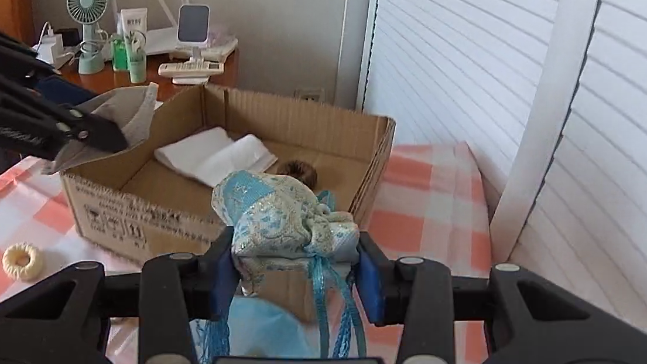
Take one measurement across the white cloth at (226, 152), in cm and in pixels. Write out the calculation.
Actual span ≈ 10.7 cm
Endpoints: (173, 170), (261, 141)
Span in the image = √((261 − 173)² + (170 − 141)²) = 93 px
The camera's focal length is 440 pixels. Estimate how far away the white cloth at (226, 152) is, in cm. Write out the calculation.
Depth = focal length × actual span ÷ span in the image = 440 × 10.7 ÷ 93 = 50.6 cm
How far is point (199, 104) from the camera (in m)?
0.558
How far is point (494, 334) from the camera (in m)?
0.082
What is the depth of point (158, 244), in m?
0.339
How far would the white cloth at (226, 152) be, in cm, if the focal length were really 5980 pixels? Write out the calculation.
Depth = focal length × actual span ÷ span in the image = 5980 × 10.7 ÷ 93 = 688.0 cm
